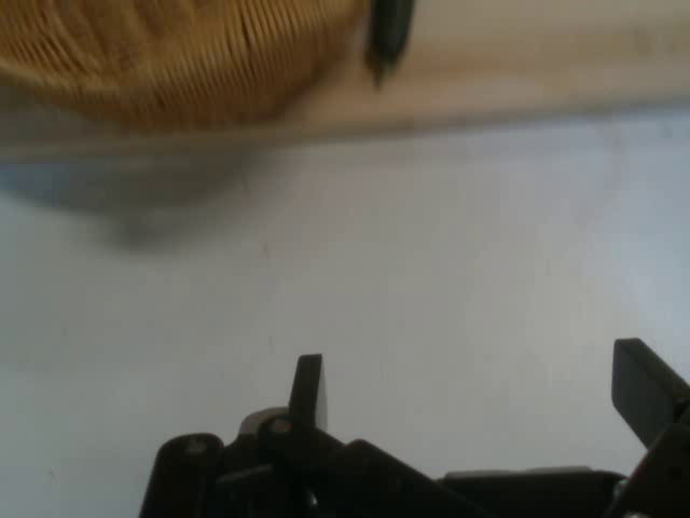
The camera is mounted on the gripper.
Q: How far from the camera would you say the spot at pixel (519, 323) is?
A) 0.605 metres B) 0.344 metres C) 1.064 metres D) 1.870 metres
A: B
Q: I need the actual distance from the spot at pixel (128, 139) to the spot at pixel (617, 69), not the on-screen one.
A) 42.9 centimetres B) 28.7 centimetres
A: B
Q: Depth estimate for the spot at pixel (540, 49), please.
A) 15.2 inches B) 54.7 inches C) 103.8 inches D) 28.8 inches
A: A
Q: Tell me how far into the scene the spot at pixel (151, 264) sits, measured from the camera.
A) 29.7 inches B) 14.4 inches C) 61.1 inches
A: B
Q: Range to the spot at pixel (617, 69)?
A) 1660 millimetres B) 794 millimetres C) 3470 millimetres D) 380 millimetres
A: D
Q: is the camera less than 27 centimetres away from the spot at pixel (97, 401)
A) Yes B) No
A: B
